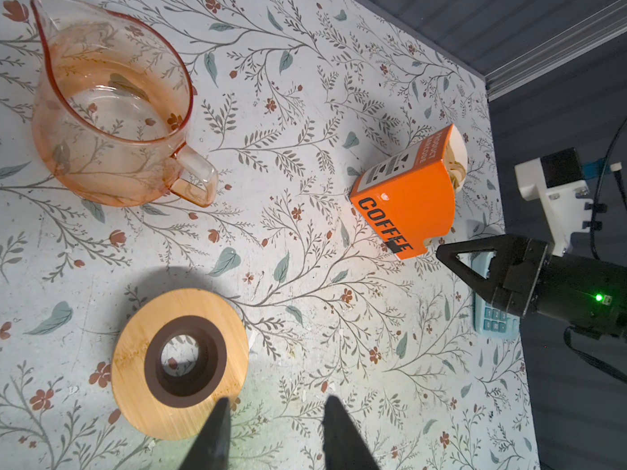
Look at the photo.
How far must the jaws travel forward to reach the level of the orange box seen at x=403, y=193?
About 24.3 centimeters
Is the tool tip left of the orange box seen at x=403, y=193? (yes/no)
Yes
